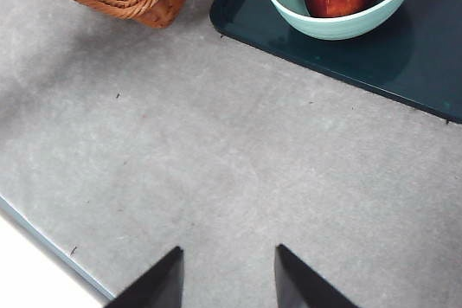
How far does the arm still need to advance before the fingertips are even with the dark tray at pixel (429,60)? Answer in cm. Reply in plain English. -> Still 21.3 cm.
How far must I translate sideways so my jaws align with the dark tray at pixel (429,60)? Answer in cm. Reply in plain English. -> Maybe 15.8 cm right.
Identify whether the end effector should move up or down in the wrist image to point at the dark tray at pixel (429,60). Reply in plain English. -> The answer is up.
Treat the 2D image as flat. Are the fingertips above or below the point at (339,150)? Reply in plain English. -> The fingertips appear below the point at (339,150) in the 2D image.
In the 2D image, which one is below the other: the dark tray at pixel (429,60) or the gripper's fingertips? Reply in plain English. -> In the 2D image, the gripper's fingertips are below the dark tray at pixel (429,60).
